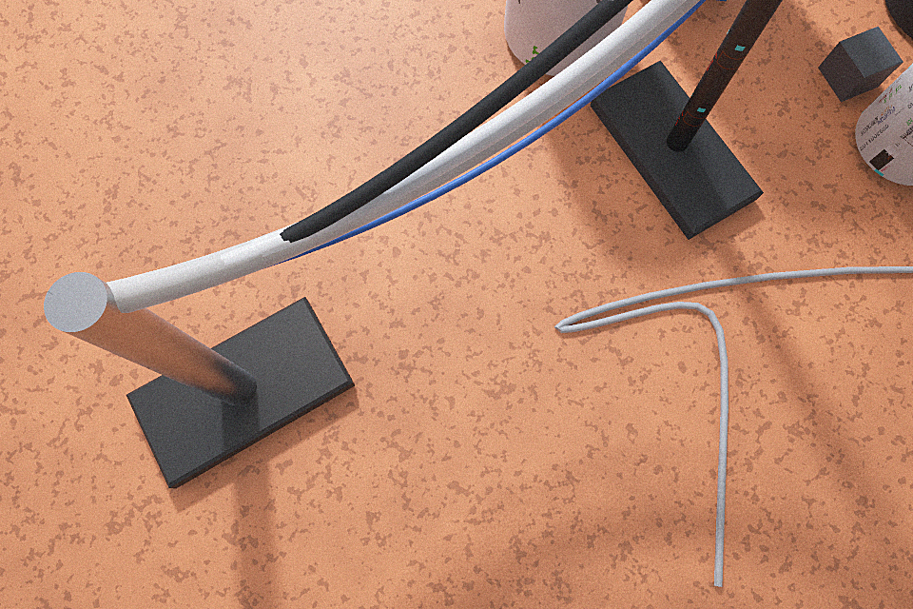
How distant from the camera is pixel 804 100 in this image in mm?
476

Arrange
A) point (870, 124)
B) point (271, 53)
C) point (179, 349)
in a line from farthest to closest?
point (271, 53), point (870, 124), point (179, 349)

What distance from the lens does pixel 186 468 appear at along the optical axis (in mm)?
393

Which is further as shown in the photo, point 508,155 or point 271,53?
point 271,53

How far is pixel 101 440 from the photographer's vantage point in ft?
1.353

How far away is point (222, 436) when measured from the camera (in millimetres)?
398

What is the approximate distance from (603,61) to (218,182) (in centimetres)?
28.2

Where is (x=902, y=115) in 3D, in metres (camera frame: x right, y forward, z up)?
(0.267, 0.415, 0.113)

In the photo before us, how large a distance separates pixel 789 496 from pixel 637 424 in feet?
0.312

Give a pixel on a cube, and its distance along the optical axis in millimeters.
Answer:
(860, 64), 449 millimeters

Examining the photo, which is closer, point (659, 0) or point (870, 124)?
point (659, 0)

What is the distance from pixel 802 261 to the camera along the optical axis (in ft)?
1.455

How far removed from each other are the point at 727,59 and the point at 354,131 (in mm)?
237

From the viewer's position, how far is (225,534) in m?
0.398

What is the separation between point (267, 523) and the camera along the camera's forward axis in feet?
1.310

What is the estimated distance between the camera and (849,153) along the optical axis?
0.465 m

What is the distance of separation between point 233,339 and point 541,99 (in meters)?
0.237

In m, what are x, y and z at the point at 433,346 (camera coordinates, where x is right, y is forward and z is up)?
(-0.014, 0.428, -0.026)
